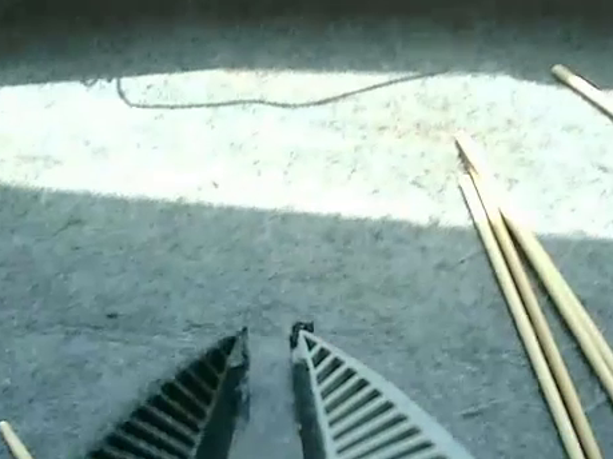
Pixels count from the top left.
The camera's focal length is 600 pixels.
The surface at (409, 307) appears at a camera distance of 0.30 m.
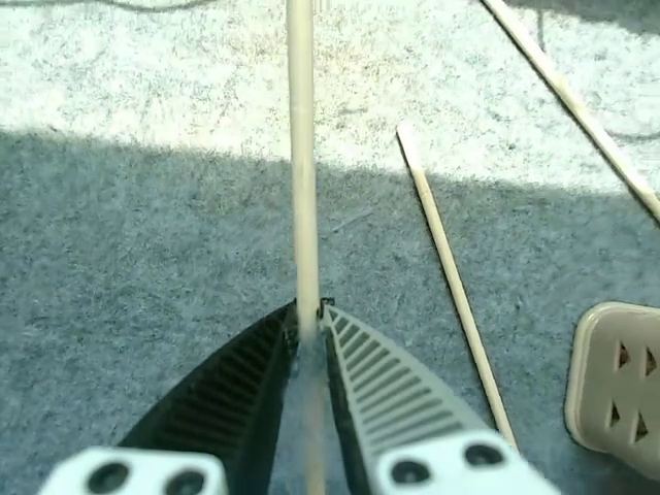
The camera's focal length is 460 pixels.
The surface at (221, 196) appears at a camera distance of 0.23 m.
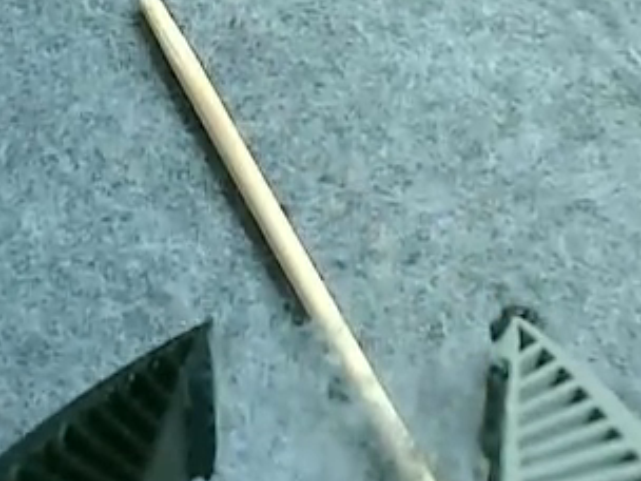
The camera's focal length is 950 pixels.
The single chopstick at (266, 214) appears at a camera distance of 0.19 m.
